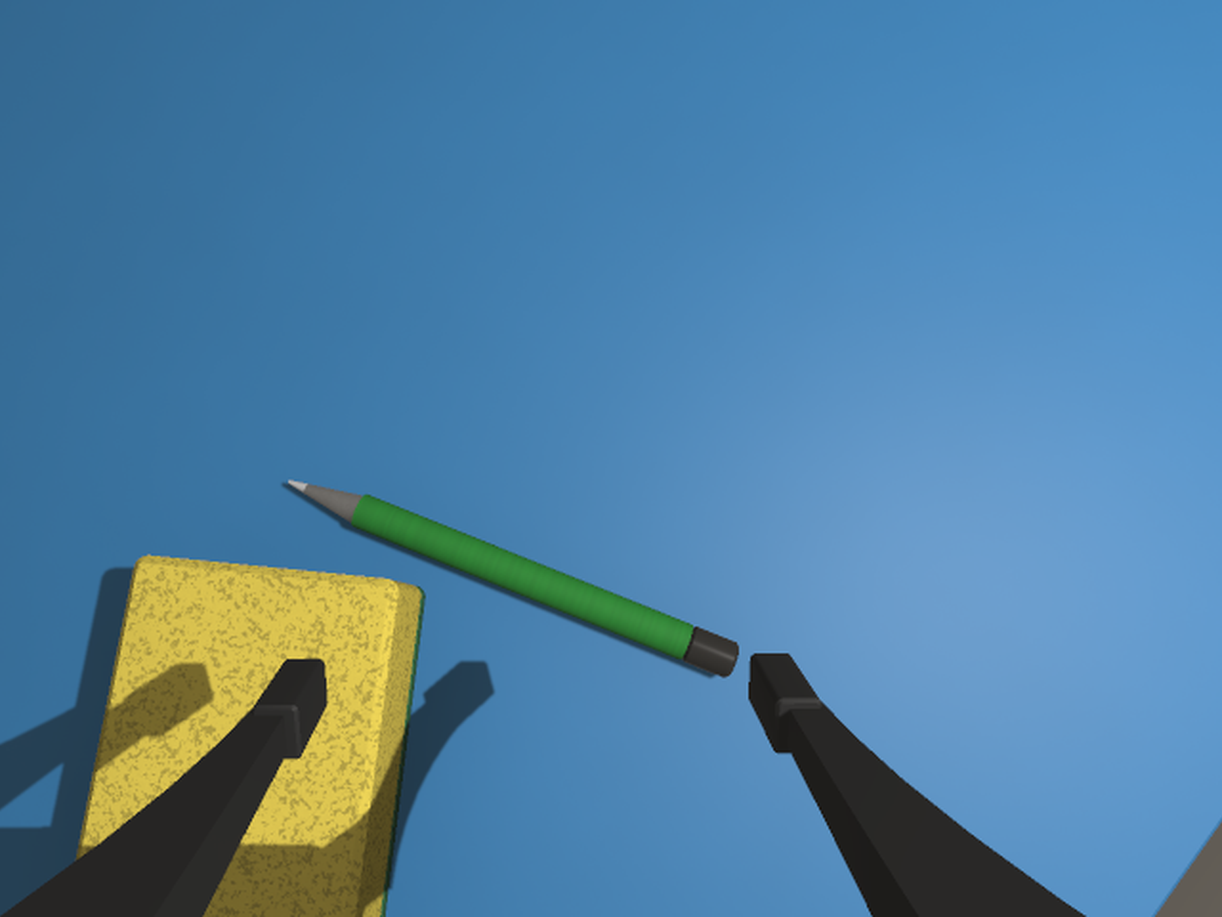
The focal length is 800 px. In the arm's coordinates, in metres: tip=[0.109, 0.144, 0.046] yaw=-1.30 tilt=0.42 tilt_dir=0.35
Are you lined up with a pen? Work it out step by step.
Pen: at (531, 579)
Spot straight below the gripper: (554, 656)
Offset right in the picture ~ -0.006 m
Offset up in the picture ~ 0.020 m
Picture right, in the arm's axes = (cos(yaw), sin(yaw)) = (cos(-1.30), sin(-1.30)) = (0.267, -0.964)
Picture up, in the arm's axes = (-sin(yaw), cos(yaw)) = (0.964, 0.267)
Move = offset right * picture right + offset up * picture up = -0.006 * (0.267, -0.964) + 0.020 * (0.964, 0.267) = (0.018, 0.011) m
Target = tip + move = (0.109, 0.144) + (0.018, 0.011) = (0.127, 0.155) m
Distance to move = sqrt(0.018**2 + 0.011**2) = 0.021 m
Lined up (within 0.02 m)? 0.021 >= 0.02, so no
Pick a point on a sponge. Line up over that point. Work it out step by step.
Sponge: at (216, 673)
Spot straight below the gripper: (554, 656)
Offset right in the picture ~ -0.078 m
Offset up in the picture ~ -0.002 m
Picture right, in the arm's axes = (cos(yaw), sin(yaw)) = (cos(-1.30), sin(-1.30)) = (0.267, -0.964)
Picture up, in the arm's axes = (-sin(yaw), cos(yaw)) = (0.964, 0.267)
Move = offset right * picture right + offset up * picture up = -0.078 * (0.267, -0.964) + (-0.002) * (0.964, 0.267) = (-0.023, 0.075) m
Target = tip + move = (0.109, 0.144) + (-0.023, 0.075) = (0.086, 0.219) m
Distance to move = sqrt((-0.023)**2 + 0.075**2) = 0.078 m
Lined up already (within 0.02 m)? 0.078 >= 0.02, so no
